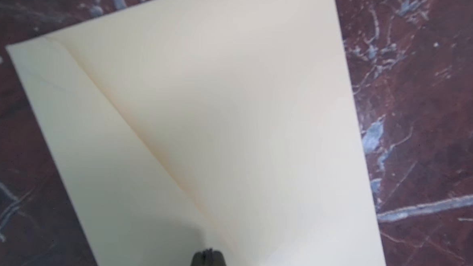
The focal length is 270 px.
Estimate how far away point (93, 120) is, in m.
0.095
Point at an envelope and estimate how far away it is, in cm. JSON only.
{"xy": [192, 102], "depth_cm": 9.7}
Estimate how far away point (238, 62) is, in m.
0.097
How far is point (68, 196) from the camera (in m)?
0.099
